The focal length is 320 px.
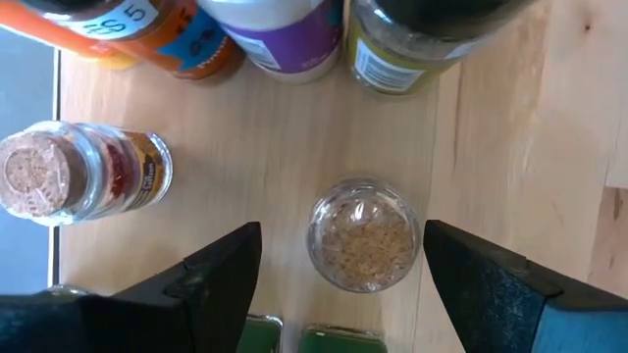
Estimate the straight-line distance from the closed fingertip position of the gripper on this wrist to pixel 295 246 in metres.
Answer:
0.056

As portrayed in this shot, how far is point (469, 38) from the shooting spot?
0.235 feet

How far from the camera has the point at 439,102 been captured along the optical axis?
0.626ft

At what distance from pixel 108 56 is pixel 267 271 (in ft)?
0.414

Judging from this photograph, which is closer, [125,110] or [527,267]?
[527,267]

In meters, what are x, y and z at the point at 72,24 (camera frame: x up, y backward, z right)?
(0.041, -0.083, -0.064)

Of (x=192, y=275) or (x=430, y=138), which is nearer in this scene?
(x=192, y=275)

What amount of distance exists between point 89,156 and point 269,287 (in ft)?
0.325

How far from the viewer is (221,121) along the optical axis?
158mm

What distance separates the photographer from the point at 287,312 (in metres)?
0.162

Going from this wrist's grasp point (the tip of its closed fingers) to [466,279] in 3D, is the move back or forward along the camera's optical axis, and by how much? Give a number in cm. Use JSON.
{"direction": "back", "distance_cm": 2.7}

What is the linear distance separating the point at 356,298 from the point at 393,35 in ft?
0.409

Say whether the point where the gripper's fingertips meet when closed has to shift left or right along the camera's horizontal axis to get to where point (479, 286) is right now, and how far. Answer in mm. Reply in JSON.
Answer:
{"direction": "right", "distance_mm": 30}

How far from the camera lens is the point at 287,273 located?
161mm

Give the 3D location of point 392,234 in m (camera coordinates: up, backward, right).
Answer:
(-0.017, -0.097, 0.023)

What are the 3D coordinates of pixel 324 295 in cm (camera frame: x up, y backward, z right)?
(-5.9, -16.0, 0.4)

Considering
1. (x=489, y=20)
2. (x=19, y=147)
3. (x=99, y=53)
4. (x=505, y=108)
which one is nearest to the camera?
(x=489, y=20)

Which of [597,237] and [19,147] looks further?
[597,237]

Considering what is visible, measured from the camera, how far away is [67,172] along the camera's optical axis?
10.2cm

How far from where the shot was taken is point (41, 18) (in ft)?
0.347

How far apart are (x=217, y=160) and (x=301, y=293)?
0.080 m

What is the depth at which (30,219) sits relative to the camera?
4.13 inches

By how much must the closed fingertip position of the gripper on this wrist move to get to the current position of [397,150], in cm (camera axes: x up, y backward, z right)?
(3.3, -4.2, 2.9)

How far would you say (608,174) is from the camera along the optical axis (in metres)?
0.185

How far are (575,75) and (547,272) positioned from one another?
173 millimetres

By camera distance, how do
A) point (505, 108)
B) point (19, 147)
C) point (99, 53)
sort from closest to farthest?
1. point (19, 147)
2. point (99, 53)
3. point (505, 108)
